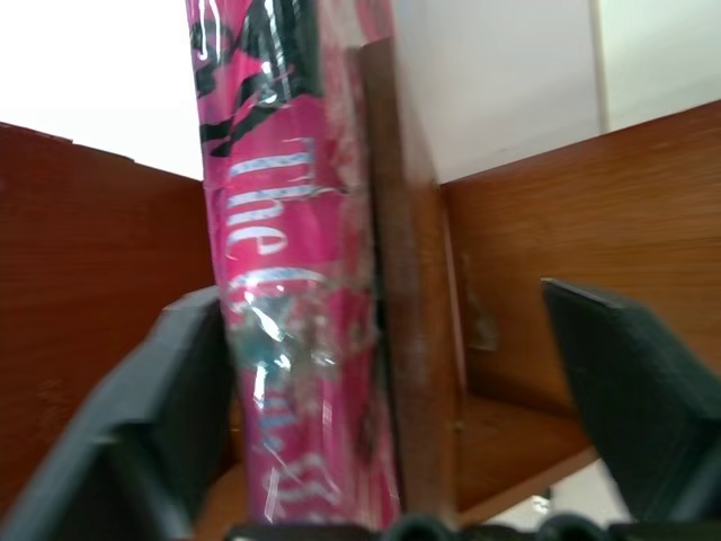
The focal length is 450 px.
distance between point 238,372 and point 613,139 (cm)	24.2
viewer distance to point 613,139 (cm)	23.7
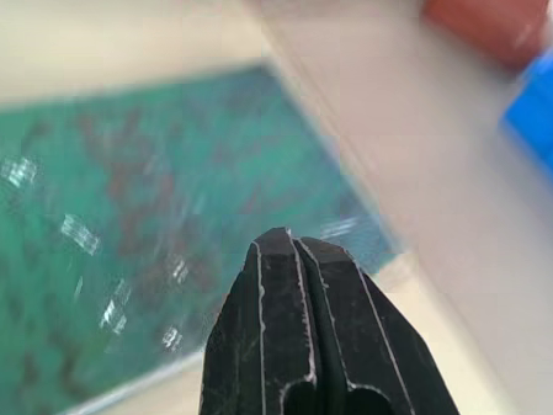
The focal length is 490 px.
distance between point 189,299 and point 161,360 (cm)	3.1
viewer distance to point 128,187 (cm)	25.6
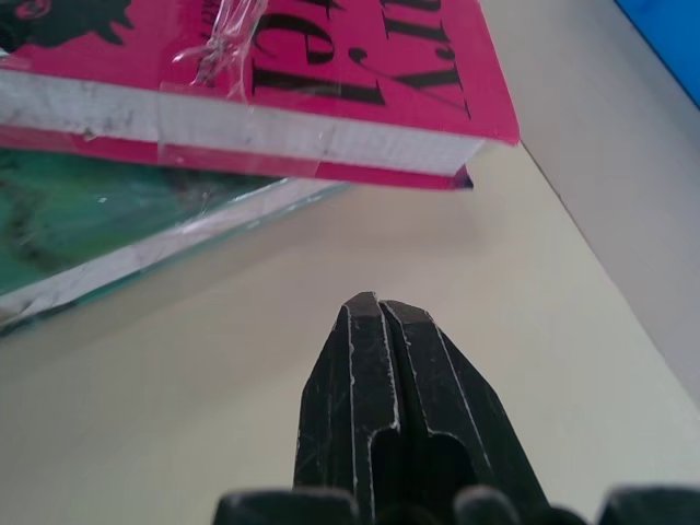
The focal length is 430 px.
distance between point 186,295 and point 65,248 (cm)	4.5
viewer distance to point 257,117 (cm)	12.2
